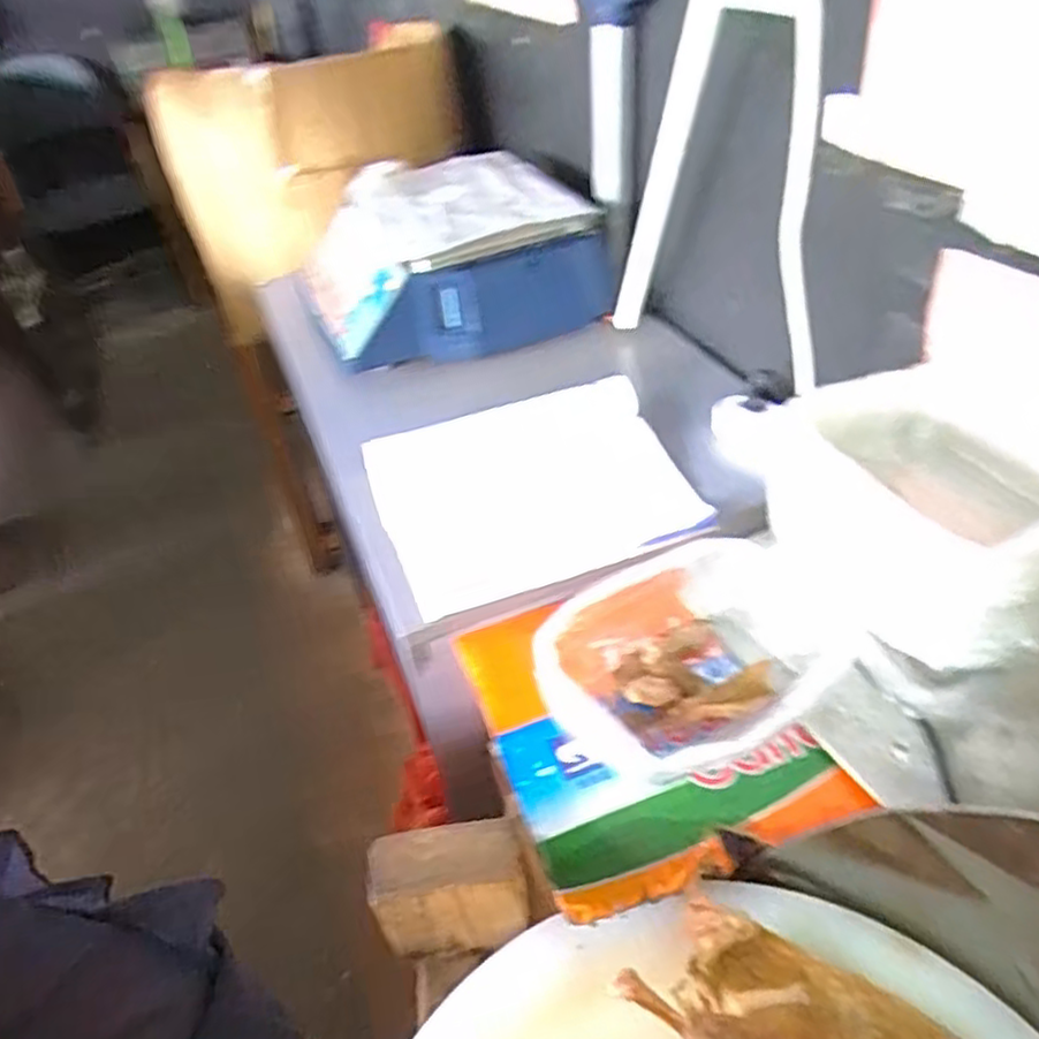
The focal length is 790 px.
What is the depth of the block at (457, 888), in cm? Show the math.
Endpoints: (366, 887), (527, 887)
True span: about 11.6 cm
Span in the image = 527 - 366 = 161 px
Depth = focal length * true span / span in the image = 790 * 11.6 / 161 = 56.9 cm
